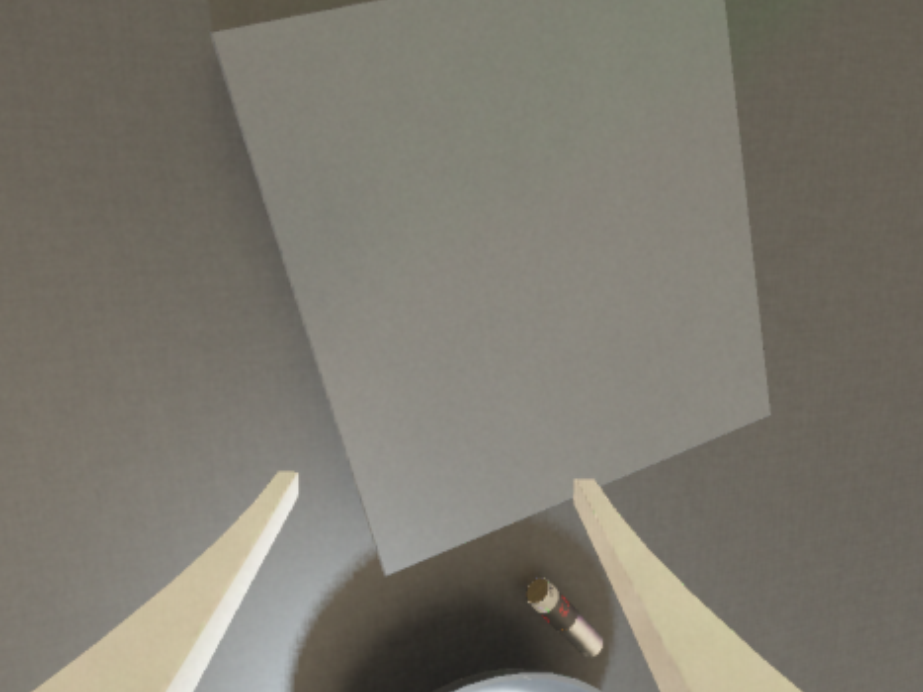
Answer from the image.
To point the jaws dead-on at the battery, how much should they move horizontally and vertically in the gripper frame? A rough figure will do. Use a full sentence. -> Depth aside, aligning with the battery needs a move of 6 centimetres to the right and 13 centimetres down.
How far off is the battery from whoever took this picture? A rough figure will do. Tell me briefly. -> Measured from the camera, the battery is 30 centimetres away.
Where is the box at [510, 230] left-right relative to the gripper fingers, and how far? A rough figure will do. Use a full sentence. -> The lateral move that lines the hand up with the box is 3 centimetres to the right.
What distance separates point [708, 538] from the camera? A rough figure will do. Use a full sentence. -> From the viewpoint of this photo, point [708, 538] is 34 centimetres away.
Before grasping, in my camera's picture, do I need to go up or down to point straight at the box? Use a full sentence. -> In the wrist camera image, pointing straight at the box requires the gripper to move up.
